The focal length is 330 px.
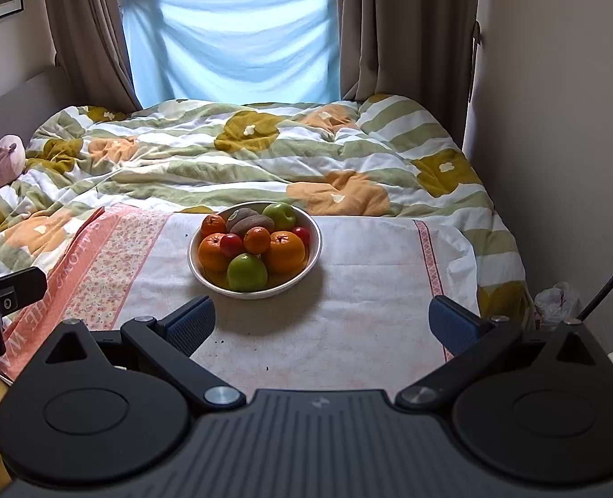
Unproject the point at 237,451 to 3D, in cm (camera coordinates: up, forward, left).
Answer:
(-3.2, 4.6, 1.1)

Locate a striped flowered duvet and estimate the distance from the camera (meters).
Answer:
(247,154), 1.057 meters

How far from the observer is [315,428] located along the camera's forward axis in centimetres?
5.1

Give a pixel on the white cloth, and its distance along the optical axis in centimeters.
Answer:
(359, 302), 44.1 centimeters

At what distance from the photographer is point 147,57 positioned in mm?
1442

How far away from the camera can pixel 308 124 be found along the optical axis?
1127 millimetres

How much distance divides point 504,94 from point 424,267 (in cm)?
95.7

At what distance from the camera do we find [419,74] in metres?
1.22

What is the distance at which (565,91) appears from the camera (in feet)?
2.10

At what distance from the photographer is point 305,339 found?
1.325 feet

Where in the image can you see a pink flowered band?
(108, 266)

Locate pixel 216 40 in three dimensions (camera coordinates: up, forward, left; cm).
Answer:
(102.9, 139.4, 46.2)

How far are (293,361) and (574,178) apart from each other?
839 mm

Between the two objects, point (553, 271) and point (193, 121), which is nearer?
point (553, 271)

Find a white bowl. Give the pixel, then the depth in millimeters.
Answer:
[315,242], 482 millimeters

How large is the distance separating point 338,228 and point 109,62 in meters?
1.56

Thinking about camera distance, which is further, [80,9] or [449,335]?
[80,9]

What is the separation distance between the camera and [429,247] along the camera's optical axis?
50.4 cm

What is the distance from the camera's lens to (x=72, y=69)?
4.219 feet

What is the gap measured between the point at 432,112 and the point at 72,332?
1.60 m

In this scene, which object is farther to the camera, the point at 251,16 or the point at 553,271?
the point at 251,16
